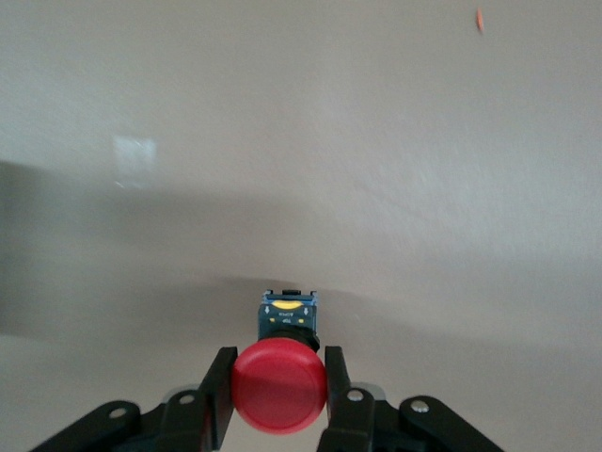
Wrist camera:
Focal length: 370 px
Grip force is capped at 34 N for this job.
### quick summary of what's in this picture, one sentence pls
Two black gripper fingers sit either side of a round red object with a small blue part behind it, over a mostly bare greyish surface with a tiny orange piece far off.

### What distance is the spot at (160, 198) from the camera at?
228 mm.

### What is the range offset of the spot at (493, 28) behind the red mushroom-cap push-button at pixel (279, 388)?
78 mm.

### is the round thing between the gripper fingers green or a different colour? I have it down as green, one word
Red

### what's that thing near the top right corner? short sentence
It's a small, thin orange piece, but I can't tell exactly what it is.

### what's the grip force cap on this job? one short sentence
The grip force cap is 34 N.

